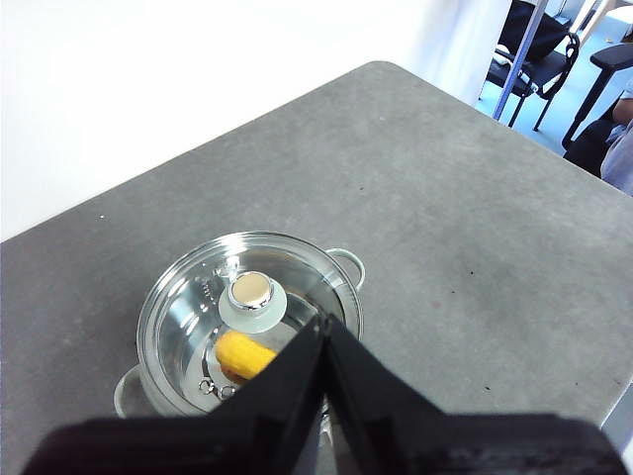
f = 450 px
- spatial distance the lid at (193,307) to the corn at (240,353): 0.079 m
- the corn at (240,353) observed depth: 0.522 m
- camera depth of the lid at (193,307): 0.531 m
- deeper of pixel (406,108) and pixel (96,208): Pixel (406,108)
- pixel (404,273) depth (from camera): 0.713 m
